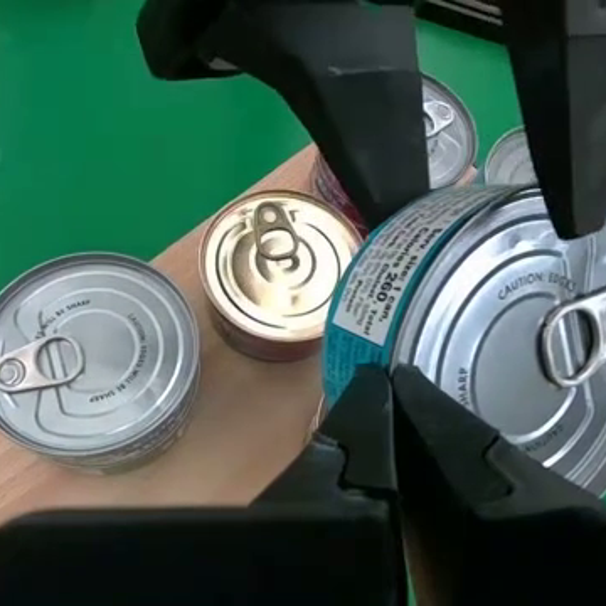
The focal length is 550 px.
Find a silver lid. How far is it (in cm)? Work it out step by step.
Pixel: (83, 354)
Endpoints: (84, 255), (84, 460)
Span in pixels = 460 - 255 = 205 px
Actual span ~ 8.5 cm
Distance from the camera = focal length * actual span / span in pixels = 550 * 8.5 / 205 = 22.8 cm
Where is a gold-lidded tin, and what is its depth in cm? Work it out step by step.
Pixel: (281, 241)
Endpoints: (238, 349), (300, 194)
Span in pixels = sqrt((300 - 238)**2 + (349 - 194)**2) = 167 px
Actual span ~ 8.6 cm
Distance from the camera = focal length * actual span / span in pixels = 550 * 8.6 / 167 = 28.3 cm
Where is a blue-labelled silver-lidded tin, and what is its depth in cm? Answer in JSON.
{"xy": [520, 312], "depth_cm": 12.6}
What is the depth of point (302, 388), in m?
0.301
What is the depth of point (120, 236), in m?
0.369
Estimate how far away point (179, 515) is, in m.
0.036
